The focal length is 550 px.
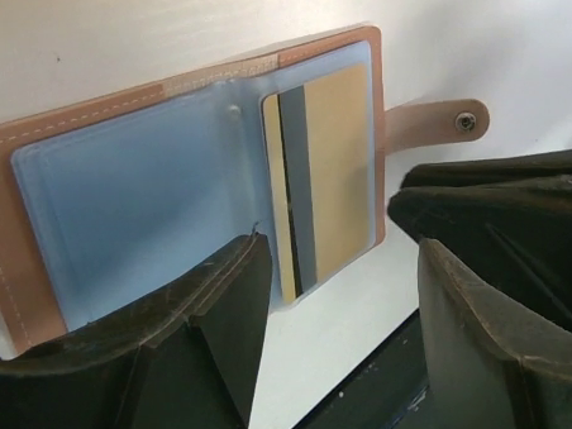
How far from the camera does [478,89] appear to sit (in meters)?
0.299

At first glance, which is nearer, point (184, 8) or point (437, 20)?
point (184, 8)

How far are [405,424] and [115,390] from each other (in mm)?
331

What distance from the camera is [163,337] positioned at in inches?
3.25

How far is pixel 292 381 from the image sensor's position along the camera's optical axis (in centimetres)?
25.9

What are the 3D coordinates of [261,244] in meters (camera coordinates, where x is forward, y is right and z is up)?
(0.141, -0.006, -0.008)

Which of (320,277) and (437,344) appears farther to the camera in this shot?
(320,277)

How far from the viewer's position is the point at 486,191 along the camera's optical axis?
0.599 feet

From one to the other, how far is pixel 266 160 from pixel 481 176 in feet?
0.265

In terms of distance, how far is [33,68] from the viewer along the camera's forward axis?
14.1 cm

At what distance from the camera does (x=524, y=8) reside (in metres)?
0.309

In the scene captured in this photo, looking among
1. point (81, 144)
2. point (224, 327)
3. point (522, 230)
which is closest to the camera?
point (224, 327)

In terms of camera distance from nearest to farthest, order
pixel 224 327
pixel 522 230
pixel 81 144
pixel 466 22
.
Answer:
pixel 224 327
pixel 81 144
pixel 522 230
pixel 466 22

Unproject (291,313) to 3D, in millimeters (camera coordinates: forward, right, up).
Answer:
(242, 3, -43)

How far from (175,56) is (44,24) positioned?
0.037m

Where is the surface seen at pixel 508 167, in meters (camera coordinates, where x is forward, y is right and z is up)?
(0.195, 0.083, 0.017)

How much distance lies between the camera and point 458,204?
0.187 m

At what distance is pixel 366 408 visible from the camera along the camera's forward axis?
0.316 m

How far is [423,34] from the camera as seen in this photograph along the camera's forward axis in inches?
9.68

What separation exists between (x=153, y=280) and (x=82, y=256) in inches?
0.99

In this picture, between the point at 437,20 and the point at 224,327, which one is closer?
the point at 224,327

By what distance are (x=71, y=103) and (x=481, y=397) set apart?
0.127 metres

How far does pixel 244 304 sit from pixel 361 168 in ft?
0.426
